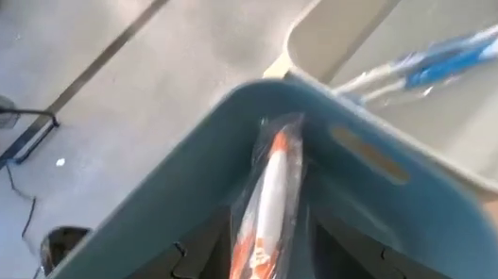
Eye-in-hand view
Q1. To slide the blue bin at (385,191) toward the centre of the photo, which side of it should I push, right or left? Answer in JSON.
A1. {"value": "right"}

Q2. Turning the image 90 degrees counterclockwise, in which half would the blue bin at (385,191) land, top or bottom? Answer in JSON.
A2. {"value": "top"}

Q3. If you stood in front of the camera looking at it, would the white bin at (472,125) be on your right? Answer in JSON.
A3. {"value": "no"}

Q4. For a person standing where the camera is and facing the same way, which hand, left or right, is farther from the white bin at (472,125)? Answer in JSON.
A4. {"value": "left"}

